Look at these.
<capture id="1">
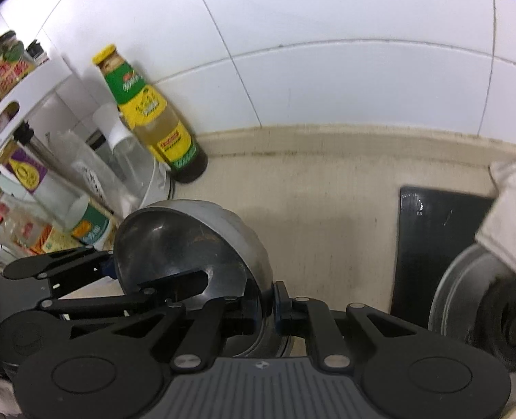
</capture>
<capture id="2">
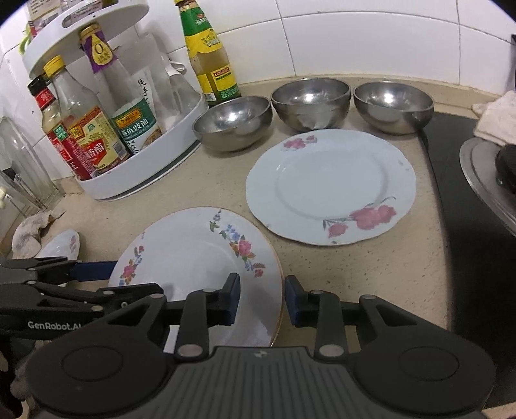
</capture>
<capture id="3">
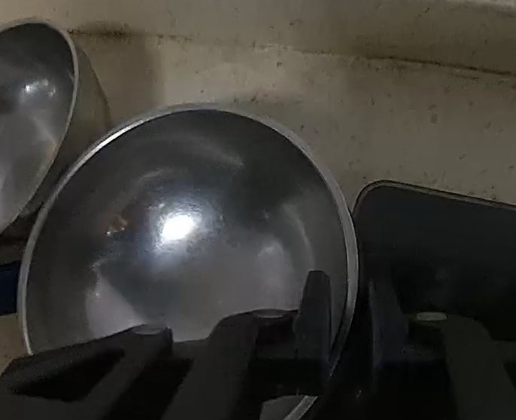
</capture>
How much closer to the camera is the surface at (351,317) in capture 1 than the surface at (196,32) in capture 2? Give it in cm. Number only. 21.8
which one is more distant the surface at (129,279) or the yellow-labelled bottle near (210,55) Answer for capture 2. yellow-labelled bottle near (210,55)
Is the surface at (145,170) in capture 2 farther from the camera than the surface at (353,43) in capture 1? Yep
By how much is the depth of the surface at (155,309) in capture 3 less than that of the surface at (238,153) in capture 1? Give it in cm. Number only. 24.0
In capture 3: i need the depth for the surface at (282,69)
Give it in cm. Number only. 24.3
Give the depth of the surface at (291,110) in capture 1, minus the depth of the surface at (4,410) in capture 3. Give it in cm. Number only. 27.0
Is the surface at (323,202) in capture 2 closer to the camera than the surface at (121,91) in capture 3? Yep
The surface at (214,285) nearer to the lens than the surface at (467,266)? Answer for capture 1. Yep
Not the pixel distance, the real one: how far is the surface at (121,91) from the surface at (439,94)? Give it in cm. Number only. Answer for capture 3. 15.6
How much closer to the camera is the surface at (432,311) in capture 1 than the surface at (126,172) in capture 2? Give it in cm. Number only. 11.9
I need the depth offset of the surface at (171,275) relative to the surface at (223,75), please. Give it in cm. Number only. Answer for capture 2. -17.9
